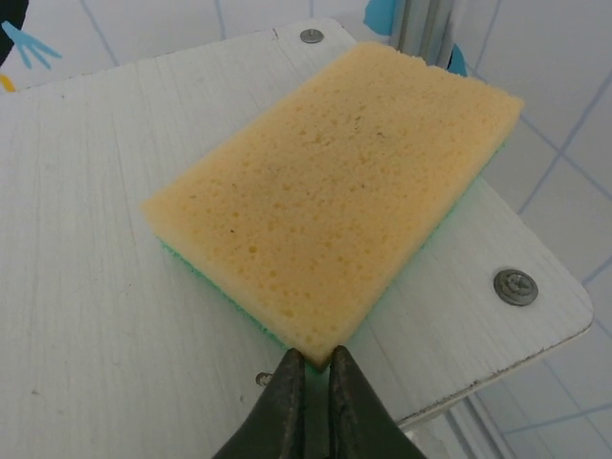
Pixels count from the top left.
The depth at pixel (215, 345) is 105 mm.
The real-world distance between the top shelf board at (76, 287) and the yellow sponge at (335, 191) is approximately 86 mm.
Looking through the camera, the yellow sponge at (335, 191) is about 113 mm away.
Measured in 3D, the distance from pixel (545, 172) to pixel (496, 397) is 281 mm.
